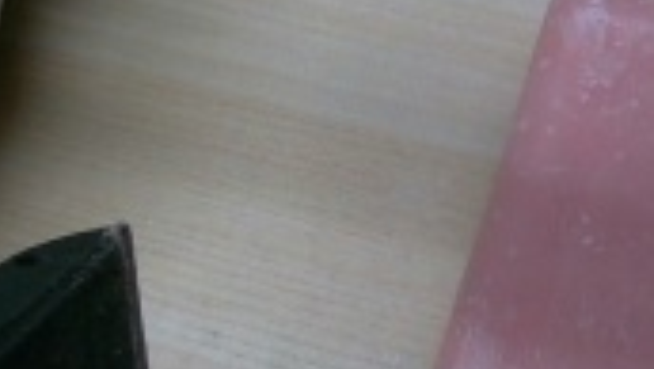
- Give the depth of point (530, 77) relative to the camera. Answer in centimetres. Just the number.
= 12.5
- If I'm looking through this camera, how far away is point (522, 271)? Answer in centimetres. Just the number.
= 12.1
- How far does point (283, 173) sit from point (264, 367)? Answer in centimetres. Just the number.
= 3.9
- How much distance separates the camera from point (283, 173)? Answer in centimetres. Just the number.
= 16.8
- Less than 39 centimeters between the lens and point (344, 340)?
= yes
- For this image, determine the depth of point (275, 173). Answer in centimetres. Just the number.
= 16.8
